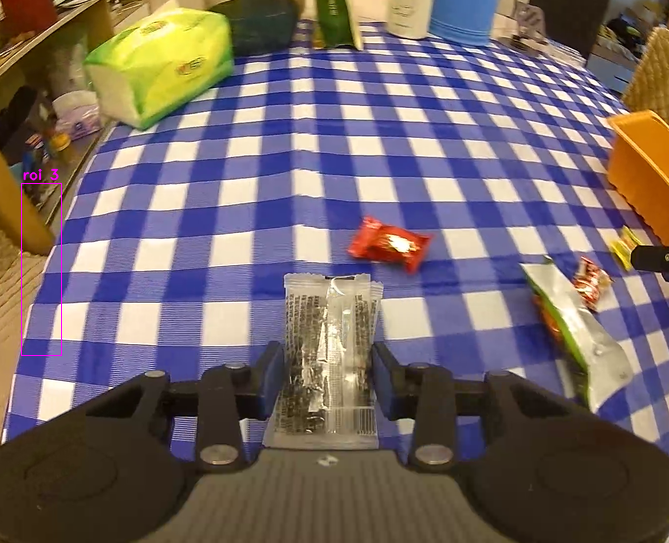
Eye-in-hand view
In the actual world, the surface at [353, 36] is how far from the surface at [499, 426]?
491mm
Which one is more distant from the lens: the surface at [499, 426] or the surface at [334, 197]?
the surface at [334, 197]
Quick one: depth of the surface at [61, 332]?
193mm
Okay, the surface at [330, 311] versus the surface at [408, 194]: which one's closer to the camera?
the surface at [330, 311]
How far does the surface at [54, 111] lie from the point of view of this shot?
755mm
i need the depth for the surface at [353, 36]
417mm
